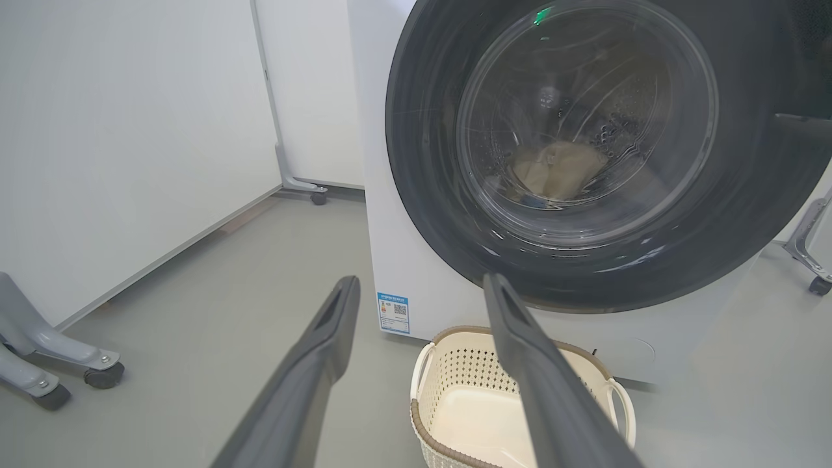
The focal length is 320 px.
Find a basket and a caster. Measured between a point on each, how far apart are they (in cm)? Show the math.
Basket: at (466, 407), depth ≈ 53.6 cm
Caster: at (102, 379), depth ≈ 45.3 cm
Gap across the image ≈ 56.6 cm
Depth gap = 53.6 − 45.3 = 8.3 cm
Total distance = √(gap across the image² + depth gap²) = √(56.6² + 8.3²) = 57.2 cm
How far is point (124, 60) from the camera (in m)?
0.58
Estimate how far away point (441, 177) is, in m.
0.46
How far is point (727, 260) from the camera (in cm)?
35.6
